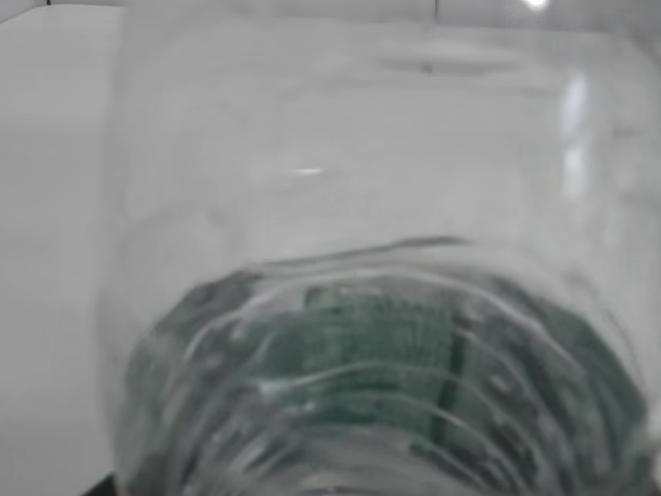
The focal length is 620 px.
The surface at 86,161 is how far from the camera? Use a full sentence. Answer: The distance from the camera to the surface at 86,161 is 34.6 centimeters.
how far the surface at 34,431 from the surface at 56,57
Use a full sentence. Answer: The distance of the surface at 34,431 from the surface at 56,57 is about 37.1 centimeters.
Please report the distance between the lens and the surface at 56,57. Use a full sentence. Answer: The surface at 56,57 sits 48.5 centimeters from the camera.
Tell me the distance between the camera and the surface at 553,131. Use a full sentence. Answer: Seen from the camera, the surface at 553,131 lies at a depth of 38.9 centimeters.
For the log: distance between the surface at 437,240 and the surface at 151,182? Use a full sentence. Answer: The distance of the surface at 437,240 from the surface at 151,182 is about 15.0 centimeters.
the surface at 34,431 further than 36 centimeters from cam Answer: No
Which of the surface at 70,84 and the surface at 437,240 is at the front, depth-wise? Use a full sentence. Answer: The surface at 70,84 and the surface at 437,240 differ in depth, and the closer of them is the surface at 437,240.
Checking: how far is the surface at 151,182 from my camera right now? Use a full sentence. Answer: Seen from the camera, the surface at 151,182 lies at a depth of 32.7 centimeters.
